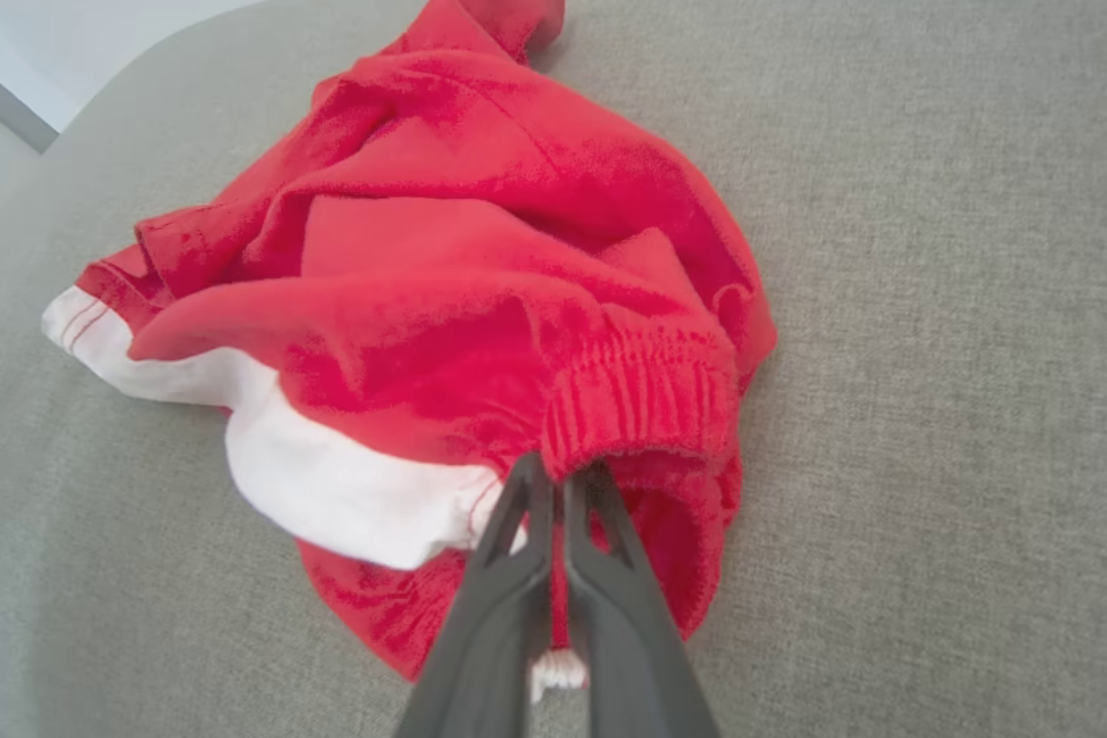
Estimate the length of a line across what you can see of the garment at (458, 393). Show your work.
Real size ≈ 12.6 cm
Edge pixels: (285, 528), (715, 196)
Size in pixels = √((715 − 285)² + (528 − 196)²) = 543 px
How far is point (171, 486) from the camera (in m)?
0.225
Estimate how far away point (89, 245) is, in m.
0.320
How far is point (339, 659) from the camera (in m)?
0.175
